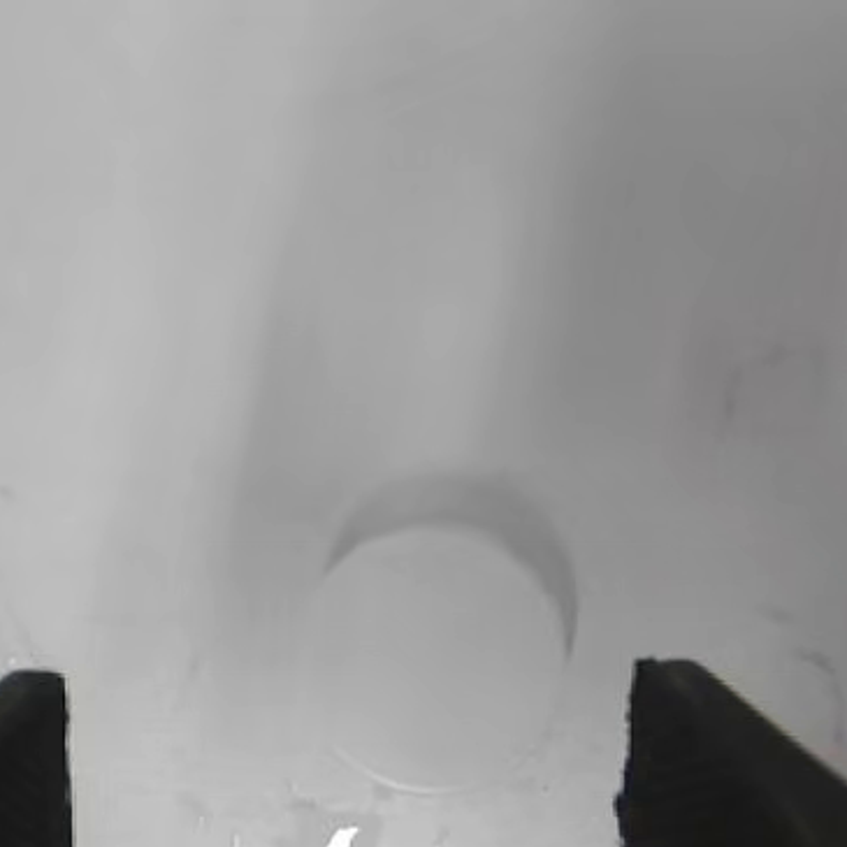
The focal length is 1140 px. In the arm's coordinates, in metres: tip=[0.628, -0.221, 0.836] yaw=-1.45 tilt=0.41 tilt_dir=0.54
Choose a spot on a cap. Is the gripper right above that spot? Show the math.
Cap: pixel (442, 657)
Going straight down, the gripper lands at: (402, 665)
Error right in the image ≈ 0.005 m
Error up in the image ≈ 0.001 m
Image right, in the arm's axes = (cos(yaw), sin(yaw)) = (cos(-1.45), sin(-1.45)) = (0.121, -0.993)
Image up, in the arm's axes = (-sin(yaw), cos(yaw)) = (0.993, 0.121)
Move = error right × image right + error up × image up = 0.005 × (0.121, -0.993) + 0.001 × (0.993, 0.121) = (0.002, -0.005) m
Goal = tip + move = (0.628, -0.221) + (0.002, -0.005) = (0.630, -0.226) m
Length of the move = √(0.002² + (-0.005)²) = 0.005 m
Lined up (within 0.02 m)? 0.005 < 0.02, so yes
